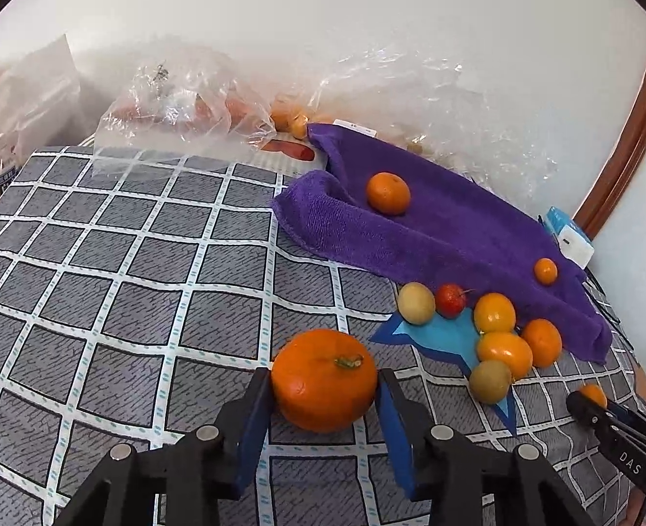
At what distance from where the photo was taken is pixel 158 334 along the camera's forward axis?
121mm

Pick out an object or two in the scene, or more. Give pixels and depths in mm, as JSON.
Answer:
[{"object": "grey checked cloth", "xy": [124, 273], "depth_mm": 138}, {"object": "stemmed orange", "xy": [325, 379], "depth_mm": 91}, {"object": "purple towel", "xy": [451, 234], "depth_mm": 280}]

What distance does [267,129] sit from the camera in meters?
0.236

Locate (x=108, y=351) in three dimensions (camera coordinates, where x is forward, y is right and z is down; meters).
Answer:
(0.105, -0.097, 0.037)

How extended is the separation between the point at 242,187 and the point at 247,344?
13.9 cm

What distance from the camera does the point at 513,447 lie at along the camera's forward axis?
122 millimetres

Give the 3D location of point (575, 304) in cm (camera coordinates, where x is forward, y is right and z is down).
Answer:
(25.6, 29.6, 3.7)

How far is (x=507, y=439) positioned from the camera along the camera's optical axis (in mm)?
126

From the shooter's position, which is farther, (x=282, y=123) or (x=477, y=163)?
(x=477, y=163)

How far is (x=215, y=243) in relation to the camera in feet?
0.571

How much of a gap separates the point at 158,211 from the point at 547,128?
0.660 metres

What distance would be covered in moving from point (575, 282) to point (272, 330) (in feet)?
1.176

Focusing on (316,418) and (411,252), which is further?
(411,252)

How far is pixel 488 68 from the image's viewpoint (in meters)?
0.376

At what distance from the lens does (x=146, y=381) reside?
0.336ft

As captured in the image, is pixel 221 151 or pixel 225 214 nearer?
pixel 225 214

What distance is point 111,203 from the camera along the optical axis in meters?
0.174

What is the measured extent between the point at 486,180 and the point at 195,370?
0.438m
